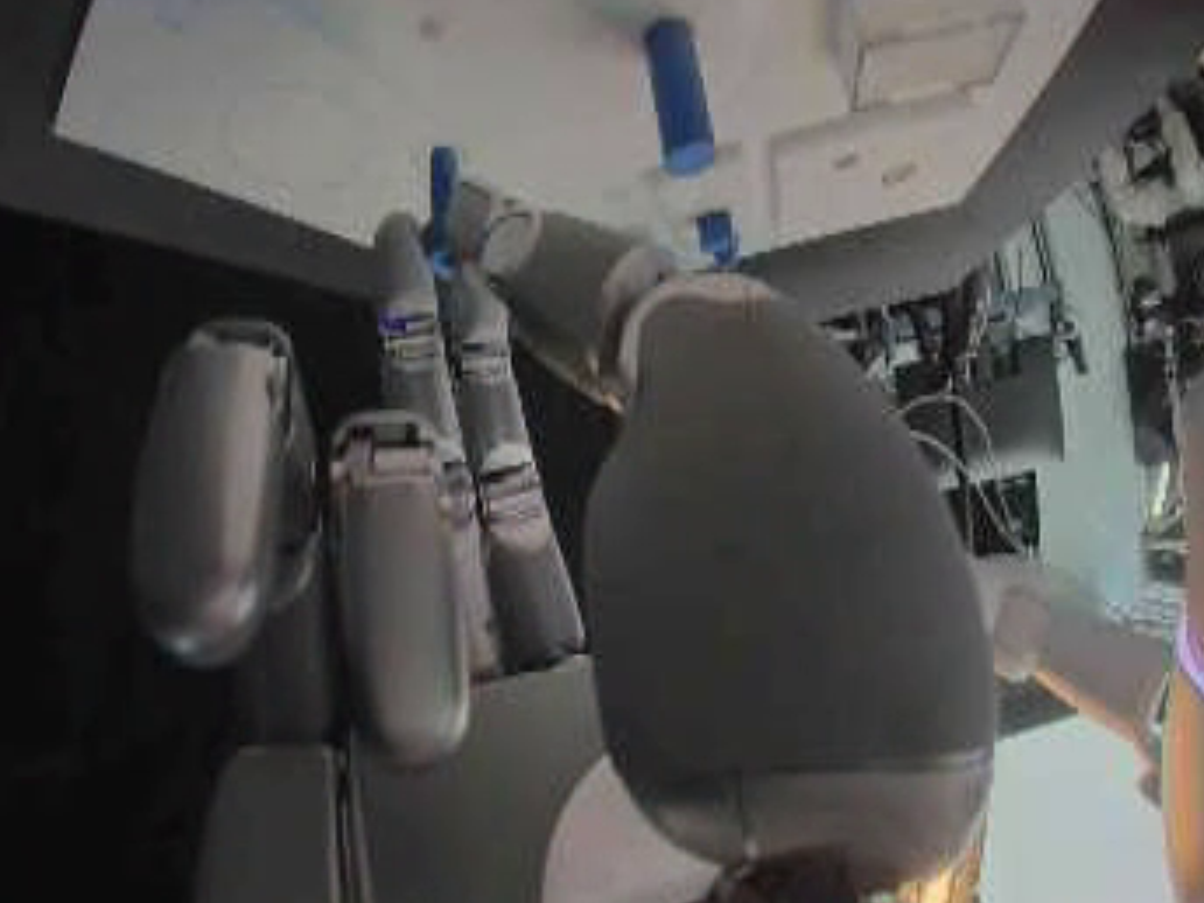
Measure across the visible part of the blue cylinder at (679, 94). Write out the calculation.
Actual size ≈ 4.5 cm
Edges: (667, 18), (692, 174)
Apparent size = √((692 − 667)² + (174 − 18)²) = 158 px
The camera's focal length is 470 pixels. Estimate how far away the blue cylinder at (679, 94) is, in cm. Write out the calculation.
Depth = focal length × actual size / apparent size = 470 × 4.5 / 158 = 13.4 cm
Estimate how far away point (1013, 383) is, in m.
1.168
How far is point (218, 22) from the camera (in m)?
0.099
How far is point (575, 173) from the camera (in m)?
0.221
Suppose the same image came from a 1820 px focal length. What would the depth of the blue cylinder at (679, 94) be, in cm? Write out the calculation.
Depth = focal length × actual size / apparent size = 1820 × 4.5 / 158 = 51.8 cm
